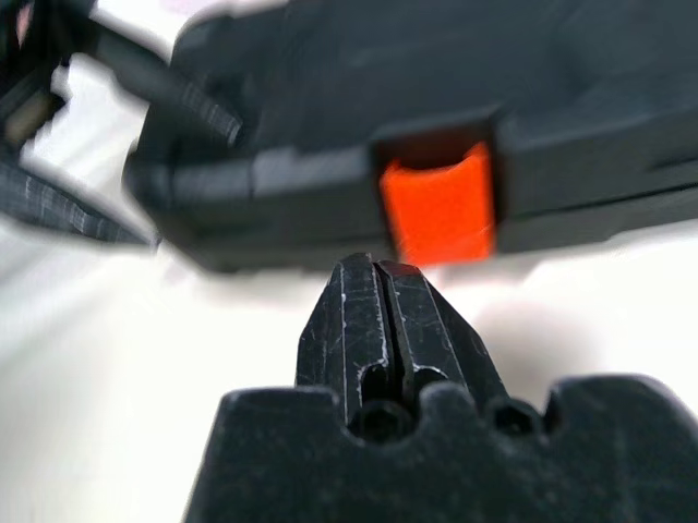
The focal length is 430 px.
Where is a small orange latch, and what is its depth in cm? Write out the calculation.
Location: (440, 207)
Edge pixels: (390, 221), (491, 199)
Size in the image = √((491 - 390)² + (221 - 199)²) = 103 px
True size ≈ 3.3 cm
Distance from the camera = focal length × true size / size in the image = 430 × 3.3 / 103 = 13.8 cm
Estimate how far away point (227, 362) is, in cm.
17.9
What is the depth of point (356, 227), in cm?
15.2
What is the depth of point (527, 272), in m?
0.160
